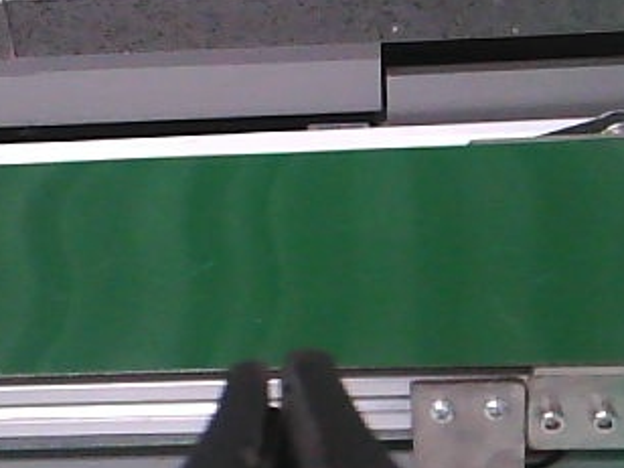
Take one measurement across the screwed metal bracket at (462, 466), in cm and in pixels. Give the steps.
Real span ~ 3.2 cm
Edge pixels: (416, 466), (523, 466)
Apparent span = 523 - 416 = 107 px
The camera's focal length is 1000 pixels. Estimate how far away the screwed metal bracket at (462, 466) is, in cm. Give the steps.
Distance = focal length * real span / apparent span = 1000 * 3.2 / 107 = 29.9 cm
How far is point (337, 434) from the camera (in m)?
0.093
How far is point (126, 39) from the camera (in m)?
0.592
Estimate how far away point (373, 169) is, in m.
0.415
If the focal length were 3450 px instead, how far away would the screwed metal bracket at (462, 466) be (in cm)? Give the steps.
Distance = focal length * real span / apparent span = 3450 * 3.2 / 107 = 103.2 cm
